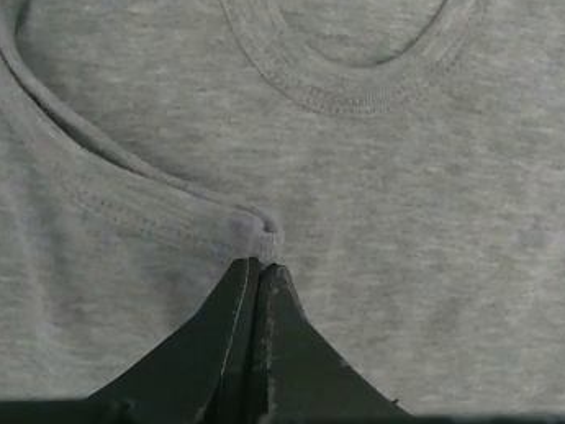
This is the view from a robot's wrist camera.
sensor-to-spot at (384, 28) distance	7.6 inches
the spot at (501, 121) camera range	8.3 inches
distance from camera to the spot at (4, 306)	7.1 inches
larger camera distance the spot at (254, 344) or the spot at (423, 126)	the spot at (423, 126)
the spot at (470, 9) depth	7.8 inches
